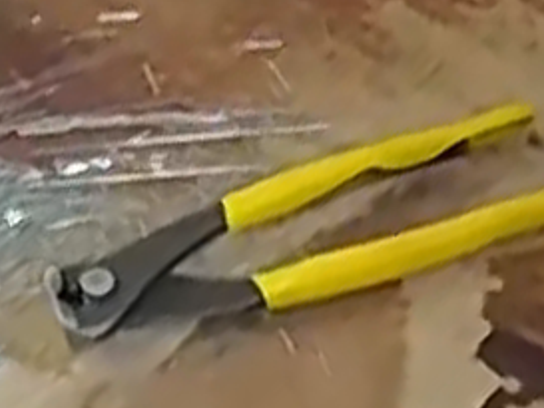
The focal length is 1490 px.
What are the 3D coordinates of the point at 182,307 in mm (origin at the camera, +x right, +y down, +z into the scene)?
(-27, 31, 449)

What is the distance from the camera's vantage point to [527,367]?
0.430m

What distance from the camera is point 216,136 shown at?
1.617ft

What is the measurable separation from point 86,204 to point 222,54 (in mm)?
77

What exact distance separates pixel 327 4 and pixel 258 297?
135 mm

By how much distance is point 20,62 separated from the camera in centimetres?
52.1

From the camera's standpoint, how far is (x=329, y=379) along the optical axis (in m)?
0.430

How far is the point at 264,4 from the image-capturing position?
1.773ft

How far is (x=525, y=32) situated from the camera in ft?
1.716

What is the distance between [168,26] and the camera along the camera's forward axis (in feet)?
1.751

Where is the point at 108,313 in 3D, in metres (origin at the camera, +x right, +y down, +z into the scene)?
(-0.048, 0.032, 0.434)

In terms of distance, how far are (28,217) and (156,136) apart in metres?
0.051

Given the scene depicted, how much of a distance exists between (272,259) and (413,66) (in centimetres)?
9.4

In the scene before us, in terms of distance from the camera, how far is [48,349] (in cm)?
44.1

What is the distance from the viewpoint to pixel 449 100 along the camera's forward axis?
50.6 cm

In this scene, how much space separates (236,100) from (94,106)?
0.048 meters

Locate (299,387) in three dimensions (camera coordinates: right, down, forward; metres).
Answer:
(0.008, 0.053, 0.429)

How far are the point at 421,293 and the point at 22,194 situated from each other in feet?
0.438
